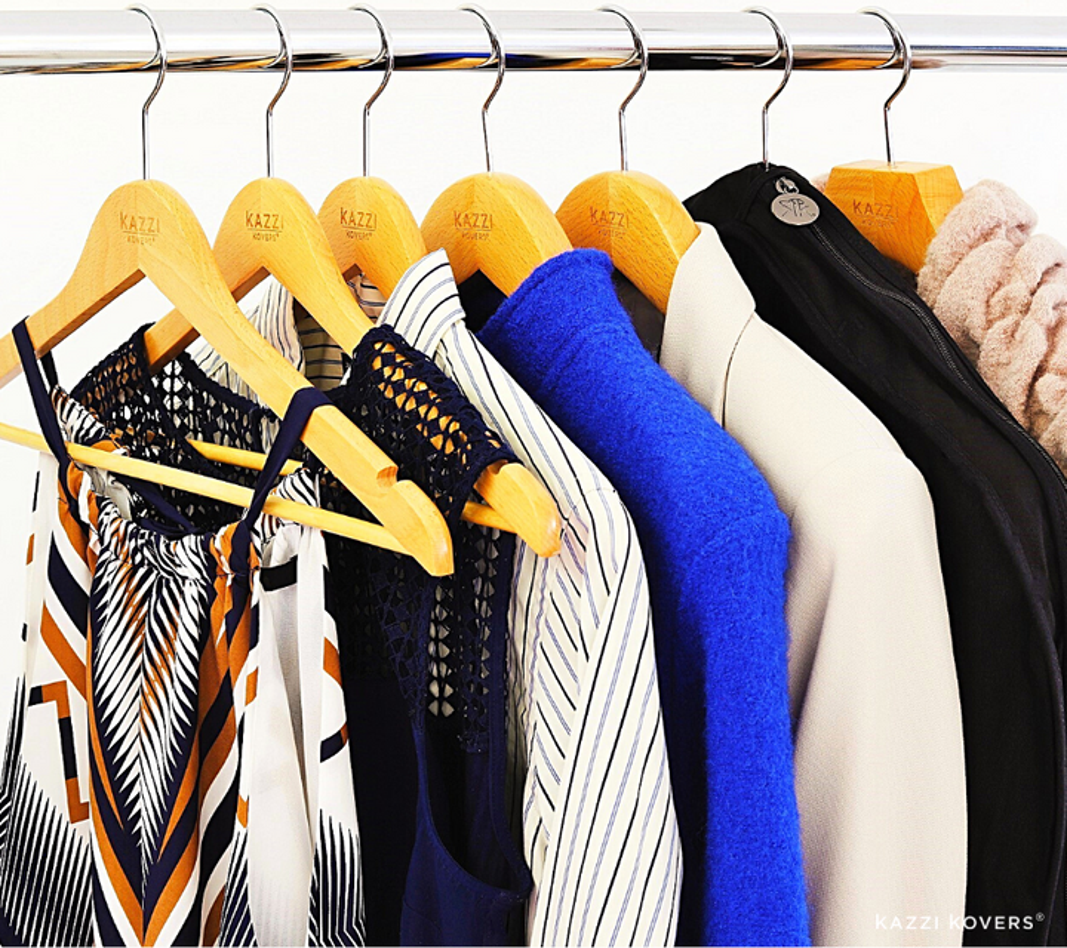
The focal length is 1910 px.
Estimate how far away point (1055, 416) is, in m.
0.997
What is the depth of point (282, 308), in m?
1.120
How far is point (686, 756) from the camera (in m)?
0.942
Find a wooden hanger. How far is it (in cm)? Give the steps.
Position in the image: (372, 209)
Edge pixels: (369, 8), (387, 295)
Span in the image = sqrt((387 - 369)^2 + (295 - 8)^2) = 288 px
Actual span ≈ 15.9 cm
Depth = focal length * actual span / span in the image = 1910 * 15.9 / 288 = 105.4 cm
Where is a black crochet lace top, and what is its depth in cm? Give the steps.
Position in the image: (365, 575)
Edge pixels: (140, 329), (501, 637)
Span in the image = sqrt((501 - 140)^2 + (637 - 329)^2) = 475 px
Actual span ≈ 23.8 cm
Depth = focal length * actual span / span in the image = 1910 * 23.8 / 475 = 95.7 cm
